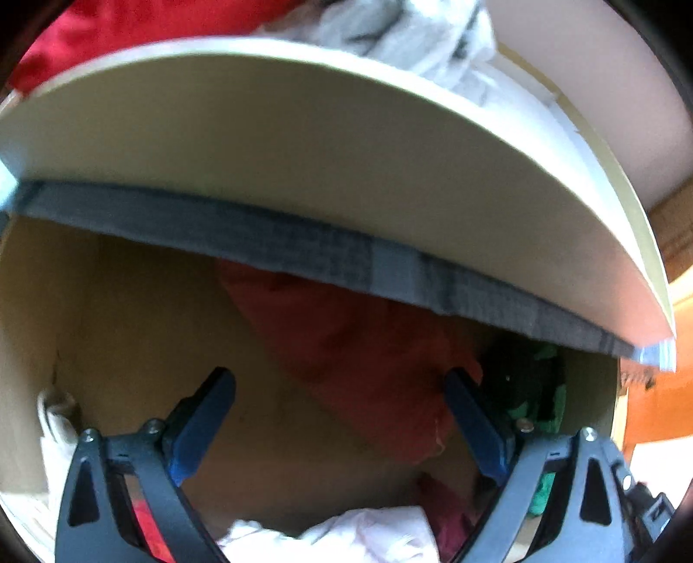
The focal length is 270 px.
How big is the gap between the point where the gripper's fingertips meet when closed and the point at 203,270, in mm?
89

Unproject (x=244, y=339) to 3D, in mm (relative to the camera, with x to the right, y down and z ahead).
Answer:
(-48, 23, 129)

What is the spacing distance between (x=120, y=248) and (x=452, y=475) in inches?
9.95

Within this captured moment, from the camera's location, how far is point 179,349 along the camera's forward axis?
4.69 inches

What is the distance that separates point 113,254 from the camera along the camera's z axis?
118 mm

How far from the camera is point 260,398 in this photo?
4.84 inches

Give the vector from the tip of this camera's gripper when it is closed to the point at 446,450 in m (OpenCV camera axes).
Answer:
(0.066, 0.061, 0.003)

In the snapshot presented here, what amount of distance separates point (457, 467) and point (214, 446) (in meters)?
0.15

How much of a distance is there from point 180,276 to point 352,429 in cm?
12.5

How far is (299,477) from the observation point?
0.12 m

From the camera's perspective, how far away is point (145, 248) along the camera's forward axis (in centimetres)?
12.8

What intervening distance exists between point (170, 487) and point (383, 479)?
0.12 m

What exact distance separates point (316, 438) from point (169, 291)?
112 mm

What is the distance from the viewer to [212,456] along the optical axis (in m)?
0.11

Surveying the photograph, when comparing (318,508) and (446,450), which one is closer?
(318,508)

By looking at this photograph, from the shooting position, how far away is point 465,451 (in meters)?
0.14

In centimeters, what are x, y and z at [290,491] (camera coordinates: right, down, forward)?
(-2.6, 10.5, 11.1)

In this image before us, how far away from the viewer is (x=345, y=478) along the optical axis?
0.392 ft

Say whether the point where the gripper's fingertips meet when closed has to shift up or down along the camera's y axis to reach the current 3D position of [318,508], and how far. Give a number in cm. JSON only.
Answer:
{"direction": "down", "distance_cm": 8.3}

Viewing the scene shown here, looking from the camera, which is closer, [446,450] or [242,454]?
[242,454]

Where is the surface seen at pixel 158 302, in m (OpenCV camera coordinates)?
(-0.099, 0.004, 0.122)

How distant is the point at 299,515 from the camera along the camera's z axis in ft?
0.35

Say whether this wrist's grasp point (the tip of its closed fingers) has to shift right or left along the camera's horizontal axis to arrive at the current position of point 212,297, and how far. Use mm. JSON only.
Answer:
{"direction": "left", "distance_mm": 67}

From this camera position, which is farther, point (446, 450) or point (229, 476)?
point (446, 450)

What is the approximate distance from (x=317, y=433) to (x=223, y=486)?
62 mm
